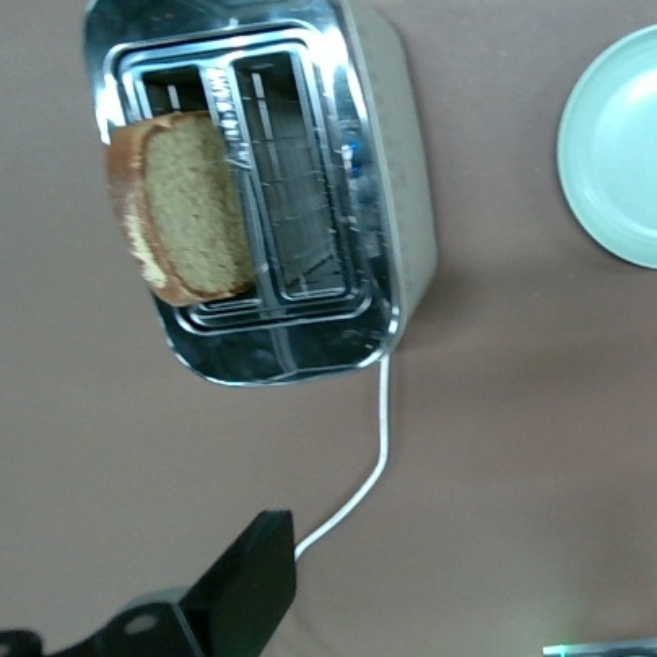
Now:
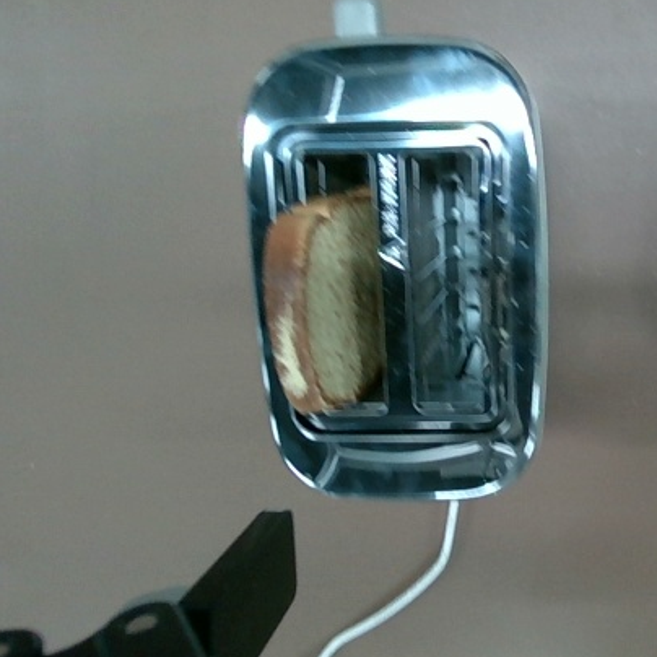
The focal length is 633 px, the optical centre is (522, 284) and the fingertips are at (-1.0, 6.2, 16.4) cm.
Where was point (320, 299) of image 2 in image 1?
[169, 200]
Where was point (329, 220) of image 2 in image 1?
[170, 130]
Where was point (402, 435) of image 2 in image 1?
[277, 322]
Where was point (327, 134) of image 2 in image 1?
[158, 52]
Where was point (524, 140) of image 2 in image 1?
[338, 36]
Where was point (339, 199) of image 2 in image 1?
[186, 114]
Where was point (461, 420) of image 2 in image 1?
[326, 303]
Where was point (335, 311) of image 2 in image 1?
[192, 213]
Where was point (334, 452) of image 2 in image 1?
[220, 346]
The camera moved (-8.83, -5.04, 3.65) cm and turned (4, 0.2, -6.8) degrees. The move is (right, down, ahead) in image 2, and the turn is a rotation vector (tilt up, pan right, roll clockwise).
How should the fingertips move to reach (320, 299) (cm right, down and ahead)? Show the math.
Same point in image 1: (169, 200)
Lens distortion: small
Without the rotation = (169, 200) rotated by (-4, -0.2, 6.8) degrees = (179, 203)
Disparity in x = 179 - 320 = -141 px
Pixels from centre = 179 - 522 = -343 px
Depth = (focal length * move right - pixels from centre * move ahead) / disparity = (633 * (-8.83) - (-343) * 3.65) / (-141) = (-5589.39 - (-1251.95)) / (-141) = -4337.44 / (-141) = 30.8 cm
Right of the camera = (x - centre x) * depth / focal length = (320 - 522) * 30.8 / 633 = -9.8 cm
Down from the camera = (y - centre y) * depth / focal length = (299 - 284) * 30.8 / 633 = 0.7 cm
From the fingertips = (right, down, depth) - fingertips = (-9.8, 0.7, 30.8) - (-1.0, 6.2, 16.4) = (-8.8, -5.5, 14.4) cm
If I closed now, would that point be between the fingertips? no
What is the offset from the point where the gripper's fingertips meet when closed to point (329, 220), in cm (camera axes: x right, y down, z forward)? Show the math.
Same point in image 1: (170, 130)
Lens distortion: small
Without the rotation = (170, 130) rotated by (-4, -0.2, 6.8) degrees = (191, 136)
Disparity in x = 191 - 329 = -138 px
Pixels from centre = 191 - 522 = -331 px
Depth = (focal length * move right - pixels from centre * move ahead) / disparity = (633 * (-8.83) - (-331) * 3.65) / (-138) = (-5589.39 - (-1208.15)) / (-138) = -4381.24 / (-138) = 31.7 cm
Right of the camera = (x - centre x) * depth / focal length = (329 - 522) * 31.7 / 633 = -9.7 cm
Down from the camera = (y - centre y) * depth / focal length = (220 - 284) * 31.7 / 633 = -3.2 cm
From the fingertips = (right, down, depth) - fingertips = (-9.7, -3.2, 31.7) - (-1.0, 6.2, 16.4) = (-8.7, -9.4, 15.3) cm
If I closed now, would that point be between the fingertips? no
